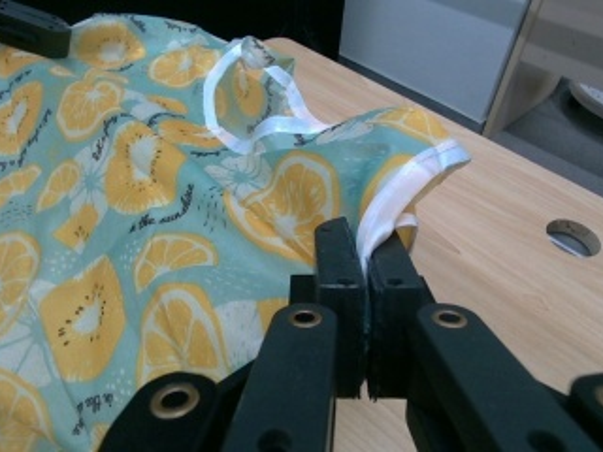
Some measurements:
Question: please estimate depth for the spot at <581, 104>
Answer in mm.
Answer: 1705 mm or so.

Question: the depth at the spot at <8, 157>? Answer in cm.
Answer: Roughly 25.1 cm from the viewpoint.

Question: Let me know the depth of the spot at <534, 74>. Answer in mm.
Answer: About 1457 mm from the camera.

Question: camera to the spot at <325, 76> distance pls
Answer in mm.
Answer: About 602 mm.

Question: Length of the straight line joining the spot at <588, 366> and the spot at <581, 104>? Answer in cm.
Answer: Just about 183.7 cm.

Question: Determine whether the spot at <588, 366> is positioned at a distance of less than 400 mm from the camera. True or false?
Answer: True

